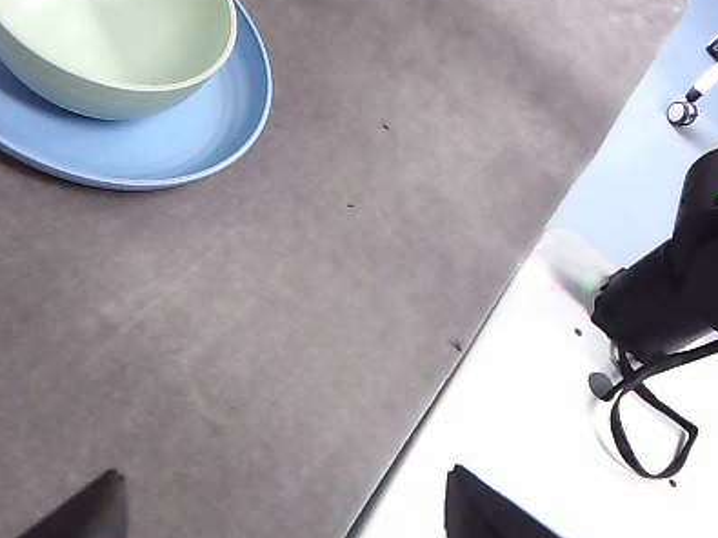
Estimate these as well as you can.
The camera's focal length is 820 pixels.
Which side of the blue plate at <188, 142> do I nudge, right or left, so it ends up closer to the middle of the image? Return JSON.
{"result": "left"}
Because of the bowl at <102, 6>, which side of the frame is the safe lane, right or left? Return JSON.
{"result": "right"}
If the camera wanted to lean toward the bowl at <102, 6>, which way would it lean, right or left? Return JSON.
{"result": "left"}
